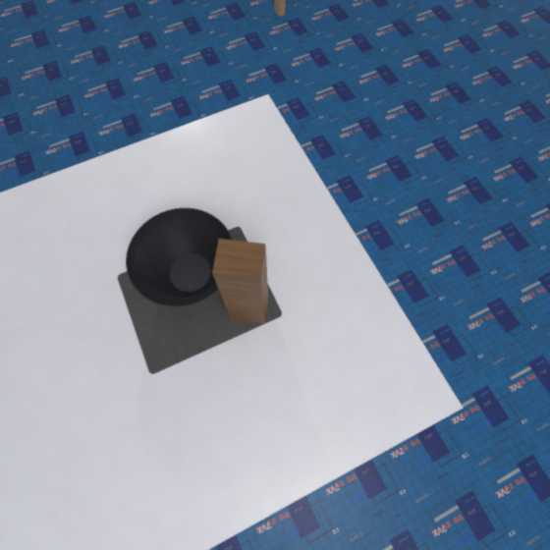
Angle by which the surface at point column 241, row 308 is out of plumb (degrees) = 0
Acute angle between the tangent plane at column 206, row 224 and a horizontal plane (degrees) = 61
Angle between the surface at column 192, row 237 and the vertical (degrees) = 37
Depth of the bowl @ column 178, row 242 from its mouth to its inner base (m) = 0.083
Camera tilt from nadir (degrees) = 21
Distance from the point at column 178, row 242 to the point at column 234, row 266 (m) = 0.290
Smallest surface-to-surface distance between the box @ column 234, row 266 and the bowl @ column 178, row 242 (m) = 0.006
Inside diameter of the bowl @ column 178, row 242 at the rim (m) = 0.187
